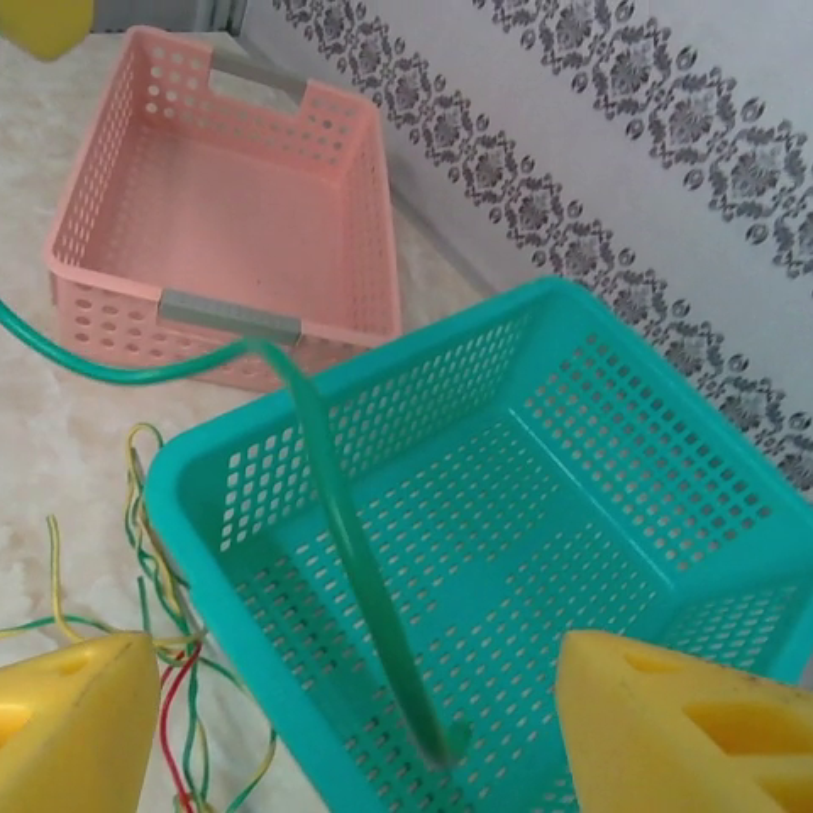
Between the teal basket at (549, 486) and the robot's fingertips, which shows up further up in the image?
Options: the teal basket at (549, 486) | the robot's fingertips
the teal basket at (549, 486)
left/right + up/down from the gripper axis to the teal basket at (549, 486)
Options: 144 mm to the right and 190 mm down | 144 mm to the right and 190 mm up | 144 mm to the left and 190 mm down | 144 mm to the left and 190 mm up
144 mm to the right and 190 mm down
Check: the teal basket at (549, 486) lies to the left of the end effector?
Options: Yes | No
No
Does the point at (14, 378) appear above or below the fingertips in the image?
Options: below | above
above
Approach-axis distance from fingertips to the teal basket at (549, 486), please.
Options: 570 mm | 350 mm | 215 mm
350 mm
